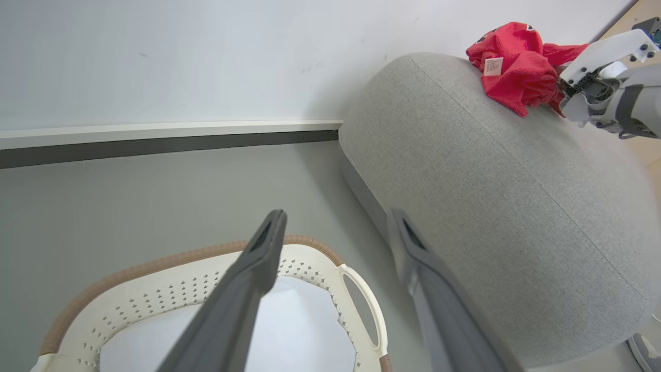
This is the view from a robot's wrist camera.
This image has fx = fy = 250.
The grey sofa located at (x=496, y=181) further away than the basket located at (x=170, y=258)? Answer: Yes.
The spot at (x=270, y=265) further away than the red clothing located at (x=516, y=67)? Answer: No.
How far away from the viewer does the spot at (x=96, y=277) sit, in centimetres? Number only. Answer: 34.0
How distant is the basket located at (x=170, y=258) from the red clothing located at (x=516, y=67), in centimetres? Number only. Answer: 51.5
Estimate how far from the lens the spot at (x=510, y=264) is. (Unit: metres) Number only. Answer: 0.335
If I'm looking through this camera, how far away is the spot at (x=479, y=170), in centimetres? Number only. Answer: 35.7
